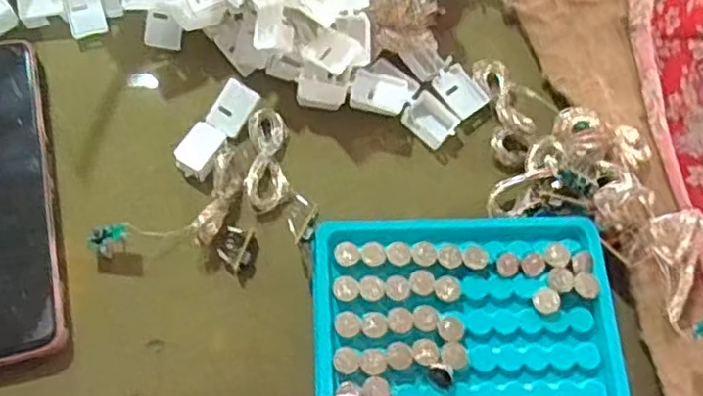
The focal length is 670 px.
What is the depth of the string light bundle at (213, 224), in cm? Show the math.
Edges: (97, 257), (284, 119)
Physical span ≈ 11.2 cm
Span in pixels = √((284 - 97)² + (257 - 119)²) = 232 px
Depth = focal length · physical span / span in pixels = 670 · 11.2 / 232 = 32.3 cm
